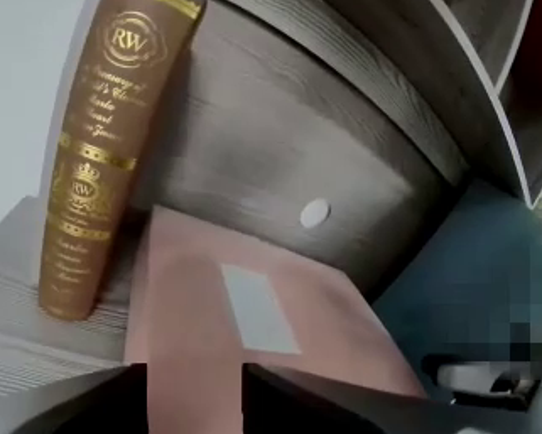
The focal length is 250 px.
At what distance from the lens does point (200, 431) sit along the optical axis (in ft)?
0.31

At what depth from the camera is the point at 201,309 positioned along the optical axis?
0.16 metres

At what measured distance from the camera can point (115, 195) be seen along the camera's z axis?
117mm

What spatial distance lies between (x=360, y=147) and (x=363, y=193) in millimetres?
76

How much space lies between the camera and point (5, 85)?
16.0cm

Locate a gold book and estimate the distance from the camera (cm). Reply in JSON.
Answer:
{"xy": [105, 142], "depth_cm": 10.1}

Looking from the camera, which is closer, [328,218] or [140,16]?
[140,16]

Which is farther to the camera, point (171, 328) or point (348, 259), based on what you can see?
point (348, 259)

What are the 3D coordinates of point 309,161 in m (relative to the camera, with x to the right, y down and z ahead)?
(0.052, -0.072, 0.344)

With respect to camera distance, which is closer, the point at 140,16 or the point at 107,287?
the point at 140,16

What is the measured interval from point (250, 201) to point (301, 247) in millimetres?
128

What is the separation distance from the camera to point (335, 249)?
45.0cm

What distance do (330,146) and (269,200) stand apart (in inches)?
4.19

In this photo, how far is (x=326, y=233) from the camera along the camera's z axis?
16.65 inches

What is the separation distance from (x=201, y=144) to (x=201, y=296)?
17.7cm

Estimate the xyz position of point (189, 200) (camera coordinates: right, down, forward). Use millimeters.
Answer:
(-99, -23, 306)

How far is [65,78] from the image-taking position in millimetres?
93

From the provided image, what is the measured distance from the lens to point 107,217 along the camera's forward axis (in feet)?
0.39
